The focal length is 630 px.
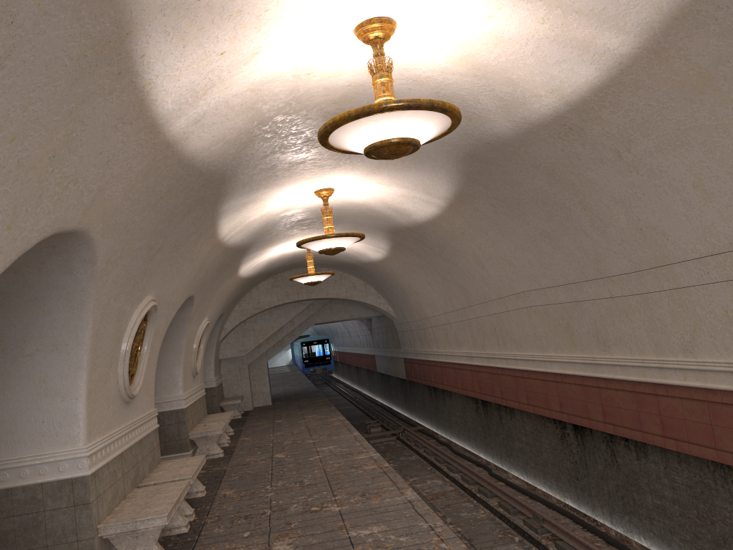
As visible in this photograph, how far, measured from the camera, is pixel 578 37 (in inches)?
173

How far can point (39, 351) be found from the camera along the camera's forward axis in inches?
217

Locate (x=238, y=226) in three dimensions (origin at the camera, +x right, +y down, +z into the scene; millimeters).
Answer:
(-1860, -703, 9241)

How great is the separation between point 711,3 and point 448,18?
164 centimetres

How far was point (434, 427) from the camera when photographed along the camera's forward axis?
17.2 m

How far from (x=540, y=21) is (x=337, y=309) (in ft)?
56.4

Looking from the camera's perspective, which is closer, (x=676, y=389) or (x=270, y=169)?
(x=676, y=389)

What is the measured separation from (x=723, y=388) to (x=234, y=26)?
16.2ft

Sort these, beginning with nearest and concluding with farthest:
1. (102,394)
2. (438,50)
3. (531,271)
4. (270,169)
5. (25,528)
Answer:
1. (438,50)
2. (25,528)
3. (102,394)
4. (270,169)
5. (531,271)

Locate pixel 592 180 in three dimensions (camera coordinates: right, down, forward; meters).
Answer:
(2.16, -0.90, 6.06)

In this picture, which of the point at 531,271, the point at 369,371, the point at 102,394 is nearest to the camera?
the point at 102,394

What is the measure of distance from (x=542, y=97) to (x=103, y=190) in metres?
3.53

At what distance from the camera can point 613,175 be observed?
5.75m

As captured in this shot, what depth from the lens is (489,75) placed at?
5229mm

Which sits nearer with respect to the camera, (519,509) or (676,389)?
(676,389)

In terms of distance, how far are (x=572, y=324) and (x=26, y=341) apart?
20.4 feet

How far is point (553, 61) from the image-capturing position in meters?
4.77

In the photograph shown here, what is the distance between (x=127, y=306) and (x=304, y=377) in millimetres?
27636

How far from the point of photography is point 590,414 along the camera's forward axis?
8.08 meters

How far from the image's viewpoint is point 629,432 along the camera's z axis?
7.22 m

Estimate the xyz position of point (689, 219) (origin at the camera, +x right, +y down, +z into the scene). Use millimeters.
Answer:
(2707, -465, 5317)

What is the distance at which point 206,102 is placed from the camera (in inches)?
181

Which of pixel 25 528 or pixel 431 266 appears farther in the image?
pixel 431 266
